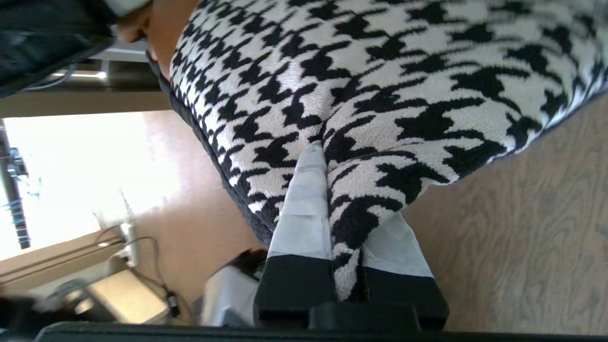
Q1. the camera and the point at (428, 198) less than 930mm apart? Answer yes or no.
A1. Yes

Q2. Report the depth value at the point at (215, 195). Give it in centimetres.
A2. ~95.1cm

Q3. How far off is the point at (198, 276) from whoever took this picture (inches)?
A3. ~45.9in

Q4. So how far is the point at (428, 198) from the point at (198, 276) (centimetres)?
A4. ~96.7cm

